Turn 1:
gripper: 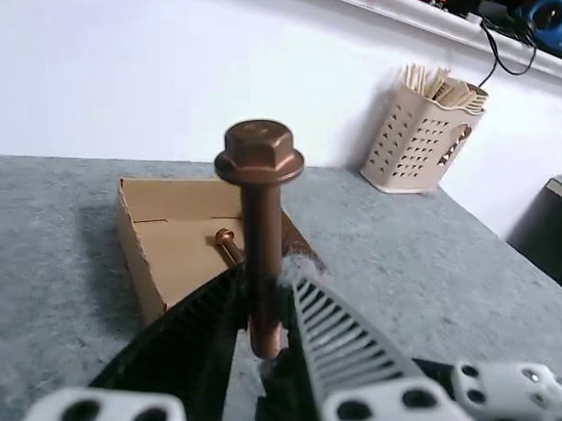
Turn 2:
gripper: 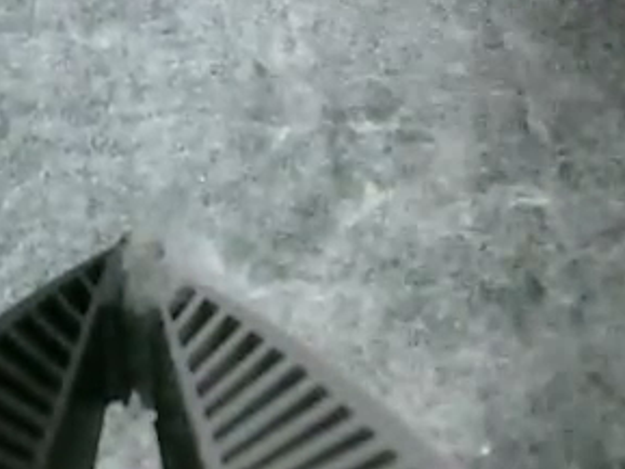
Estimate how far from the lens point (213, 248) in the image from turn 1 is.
About 42.1 centimetres
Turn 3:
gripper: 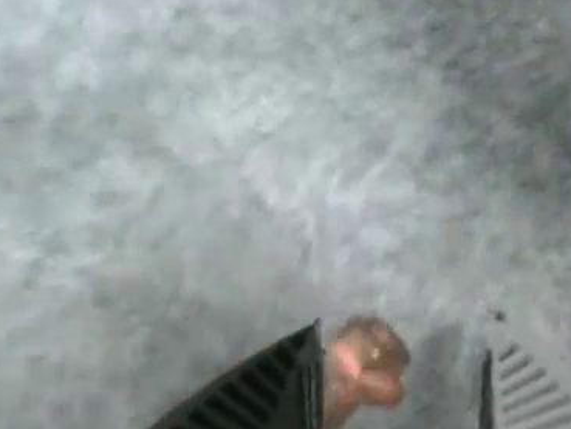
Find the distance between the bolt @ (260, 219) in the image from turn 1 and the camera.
About 10.0 centimetres
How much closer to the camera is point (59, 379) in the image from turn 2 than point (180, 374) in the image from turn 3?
4.6 centimetres
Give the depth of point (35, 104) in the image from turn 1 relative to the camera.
About 41.9 centimetres
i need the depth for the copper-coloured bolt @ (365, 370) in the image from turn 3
About 12.1 centimetres
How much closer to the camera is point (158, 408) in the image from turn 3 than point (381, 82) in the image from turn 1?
47.5 centimetres
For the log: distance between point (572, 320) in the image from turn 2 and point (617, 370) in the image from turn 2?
About 1.3 centimetres
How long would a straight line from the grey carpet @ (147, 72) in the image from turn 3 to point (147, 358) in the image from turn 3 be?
About 6.1 centimetres
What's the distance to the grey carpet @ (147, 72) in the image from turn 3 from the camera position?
About 12.2 centimetres
